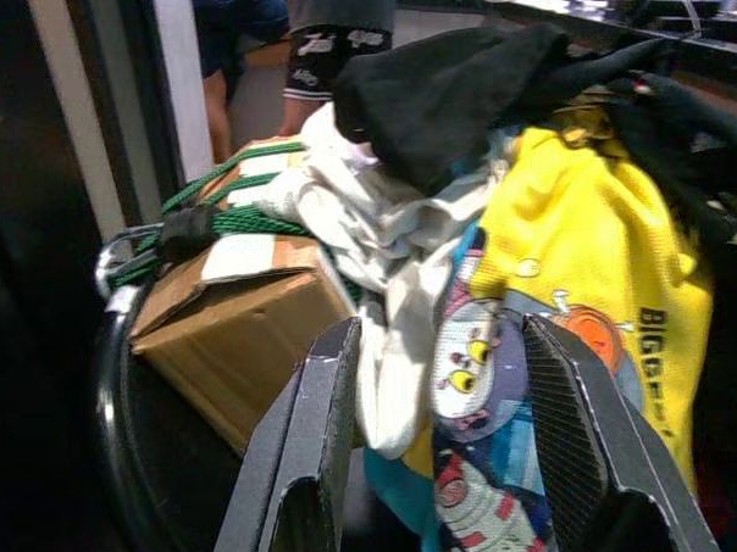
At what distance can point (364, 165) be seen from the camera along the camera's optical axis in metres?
0.28

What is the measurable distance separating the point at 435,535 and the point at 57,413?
8.94 inches

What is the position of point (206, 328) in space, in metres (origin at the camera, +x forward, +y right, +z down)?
(0.256, -0.082, 0.027)

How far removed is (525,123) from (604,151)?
4.2cm

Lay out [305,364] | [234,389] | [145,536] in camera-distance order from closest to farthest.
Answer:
[305,364], [145,536], [234,389]

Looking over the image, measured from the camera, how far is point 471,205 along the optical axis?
0.25 meters

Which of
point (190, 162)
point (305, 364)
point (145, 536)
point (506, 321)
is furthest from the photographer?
point (190, 162)

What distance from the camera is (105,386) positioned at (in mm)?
255

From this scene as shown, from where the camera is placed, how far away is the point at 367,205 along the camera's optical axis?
0.918 ft

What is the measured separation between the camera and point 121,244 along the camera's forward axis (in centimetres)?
31.8

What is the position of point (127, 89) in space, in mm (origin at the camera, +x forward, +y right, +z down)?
(797, -385, -299)

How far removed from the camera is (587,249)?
8.53 inches

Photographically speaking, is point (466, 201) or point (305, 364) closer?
point (305, 364)

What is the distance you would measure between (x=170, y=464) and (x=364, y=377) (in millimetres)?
111

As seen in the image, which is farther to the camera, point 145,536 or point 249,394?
point 249,394

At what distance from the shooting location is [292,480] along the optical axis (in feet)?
0.22

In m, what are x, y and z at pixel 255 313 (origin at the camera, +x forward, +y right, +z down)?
(0.254, -0.057, 0.019)

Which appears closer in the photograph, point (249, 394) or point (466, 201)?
point (466, 201)

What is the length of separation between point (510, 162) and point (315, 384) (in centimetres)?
20.2

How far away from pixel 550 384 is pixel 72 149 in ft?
1.14

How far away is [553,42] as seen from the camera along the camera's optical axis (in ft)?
0.76

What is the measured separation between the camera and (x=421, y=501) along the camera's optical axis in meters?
0.27

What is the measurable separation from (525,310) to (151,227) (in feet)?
0.75
